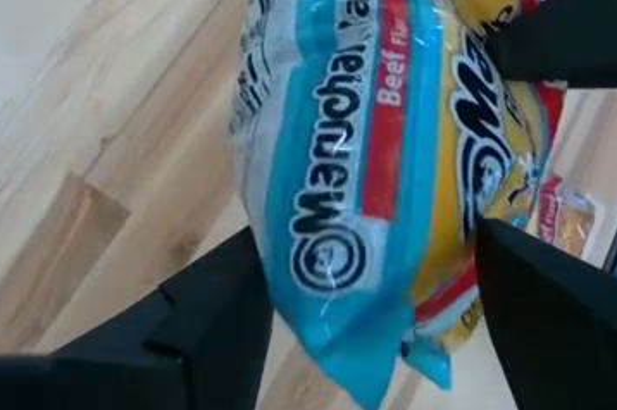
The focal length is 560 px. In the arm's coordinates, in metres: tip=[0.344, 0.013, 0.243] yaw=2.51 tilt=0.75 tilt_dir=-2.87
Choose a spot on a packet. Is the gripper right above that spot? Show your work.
Packet: pixel (390, 142)
Going straight down, the gripper lands at: (375, 245)
Error right in the image ≈ -0.007 m (as if seen from straight overhead; perspective puts the point's pixel right of the landing spot)
Error up in the image ≈ 0.017 m
Image right, in the arm's axes = (cos(yaw), sin(yaw)) = (cos(2.51), sin(2.51)) = (-0.807, 0.590)
Image up, in the arm's axes = (-sin(yaw), cos(yaw)) = (-0.590, -0.807)
Move = error right × image right + error up × image up = -0.007 × (-0.807, 0.590) + 0.017 × (-0.590, -0.807) = (-0.004, -0.018) m
New position = tip + move = (0.344, 0.013) + (-0.004, -0.018) = (0.340, -0.005) m
Length of the move = √((-0.004)² + (-0.018)²) = 0.018 m
Lined up (within 0.02 m)? 0.018 < 0.02, so yes
